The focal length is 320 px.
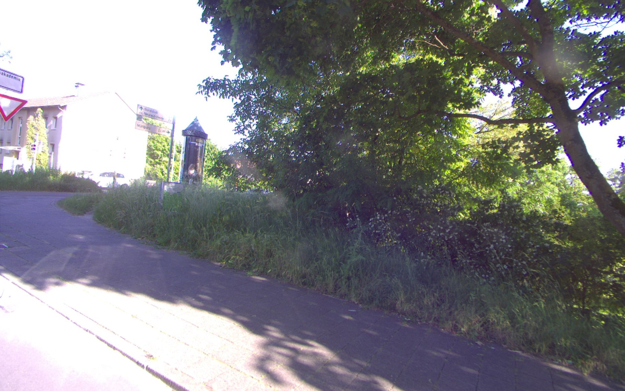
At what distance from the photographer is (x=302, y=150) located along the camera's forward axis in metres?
7.96

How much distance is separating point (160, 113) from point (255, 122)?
10.2ft

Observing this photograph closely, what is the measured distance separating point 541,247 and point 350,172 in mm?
3907

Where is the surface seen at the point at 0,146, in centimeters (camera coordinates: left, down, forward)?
(3886, -686, 3979)

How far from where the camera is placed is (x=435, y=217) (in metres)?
7.18

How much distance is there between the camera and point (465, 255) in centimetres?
743

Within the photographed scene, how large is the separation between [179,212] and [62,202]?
247 inches

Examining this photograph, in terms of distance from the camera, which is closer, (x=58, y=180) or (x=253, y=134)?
(x=253, y=134)

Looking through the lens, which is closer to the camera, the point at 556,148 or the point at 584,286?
the point at 584,286

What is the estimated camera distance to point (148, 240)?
24.0ft

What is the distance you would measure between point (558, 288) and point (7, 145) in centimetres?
5366

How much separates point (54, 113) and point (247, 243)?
39434 mm

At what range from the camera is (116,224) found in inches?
319

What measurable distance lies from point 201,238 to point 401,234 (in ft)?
14.5

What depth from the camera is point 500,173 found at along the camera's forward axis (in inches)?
387

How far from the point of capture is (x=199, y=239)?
6.84 metres

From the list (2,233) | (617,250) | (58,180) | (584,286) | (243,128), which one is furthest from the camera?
(58,180)

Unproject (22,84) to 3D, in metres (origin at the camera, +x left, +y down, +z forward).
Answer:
(8.76, -3.47, 9.65)

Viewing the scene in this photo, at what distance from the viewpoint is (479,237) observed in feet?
22.1

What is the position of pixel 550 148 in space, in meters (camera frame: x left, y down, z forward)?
(-5.06, -1.15, 6.88)

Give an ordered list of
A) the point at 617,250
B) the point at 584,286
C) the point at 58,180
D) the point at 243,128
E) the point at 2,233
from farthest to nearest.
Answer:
the point at 58,180, the point at 243,128, the point at 2,233, the point at 584,286, the point at 617,250

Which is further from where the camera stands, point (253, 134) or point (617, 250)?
point (253, 134)

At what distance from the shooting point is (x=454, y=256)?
285 inches
